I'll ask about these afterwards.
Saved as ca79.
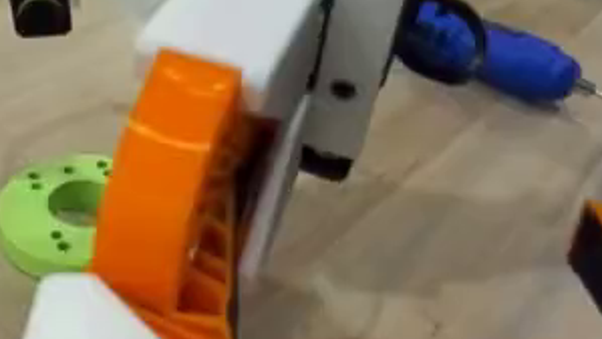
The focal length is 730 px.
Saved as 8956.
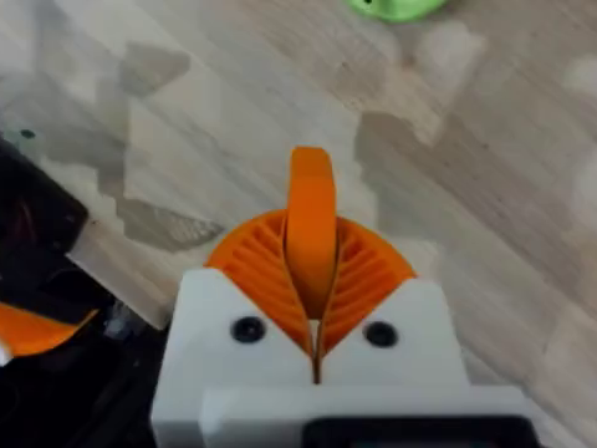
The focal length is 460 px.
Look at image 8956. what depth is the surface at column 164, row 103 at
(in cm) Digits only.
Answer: 37.8
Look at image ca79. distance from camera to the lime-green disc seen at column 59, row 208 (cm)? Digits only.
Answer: 38.8
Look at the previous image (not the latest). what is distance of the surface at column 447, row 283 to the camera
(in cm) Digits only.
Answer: 41.8
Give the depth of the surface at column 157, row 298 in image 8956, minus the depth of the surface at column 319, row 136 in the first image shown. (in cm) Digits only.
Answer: 22.5
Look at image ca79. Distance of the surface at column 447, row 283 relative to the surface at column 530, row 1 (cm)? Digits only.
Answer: 46.8
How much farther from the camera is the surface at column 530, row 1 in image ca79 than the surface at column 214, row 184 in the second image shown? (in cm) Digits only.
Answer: 39.8
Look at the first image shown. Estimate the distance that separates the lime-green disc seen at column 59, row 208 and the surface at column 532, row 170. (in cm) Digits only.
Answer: 32.4
